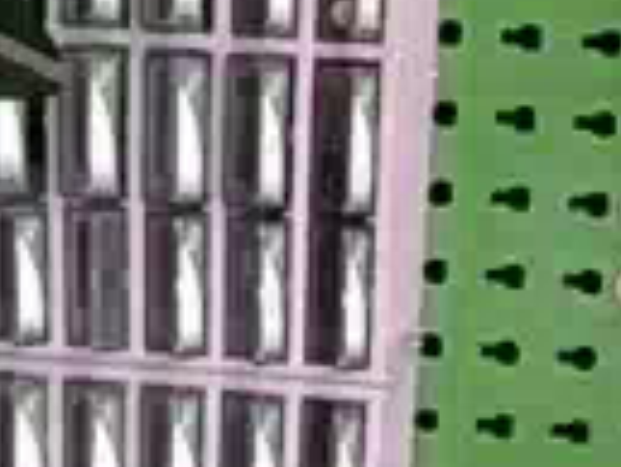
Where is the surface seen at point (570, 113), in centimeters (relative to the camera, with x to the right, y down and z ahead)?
(17.4, -8.1, 68.5)

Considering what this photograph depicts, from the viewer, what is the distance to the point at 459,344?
2.348ft

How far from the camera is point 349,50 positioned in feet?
1.802

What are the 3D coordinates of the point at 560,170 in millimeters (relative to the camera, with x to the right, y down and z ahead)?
(169, -43, 690)

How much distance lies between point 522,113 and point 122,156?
0.281m

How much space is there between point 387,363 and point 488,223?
6.52 inches

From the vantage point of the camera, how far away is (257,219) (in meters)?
0.575

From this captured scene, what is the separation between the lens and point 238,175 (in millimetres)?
569

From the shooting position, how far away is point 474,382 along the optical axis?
2.348ft

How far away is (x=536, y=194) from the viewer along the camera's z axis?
27.32 inches

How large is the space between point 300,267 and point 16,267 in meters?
0.154

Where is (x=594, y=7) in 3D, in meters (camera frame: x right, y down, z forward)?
(0.188, -0.150, 0.677)

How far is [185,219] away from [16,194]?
0.088 meters

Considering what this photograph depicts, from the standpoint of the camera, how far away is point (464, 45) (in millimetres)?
698

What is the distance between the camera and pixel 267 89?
1.815 ft

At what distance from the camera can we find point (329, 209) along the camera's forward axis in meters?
0.562
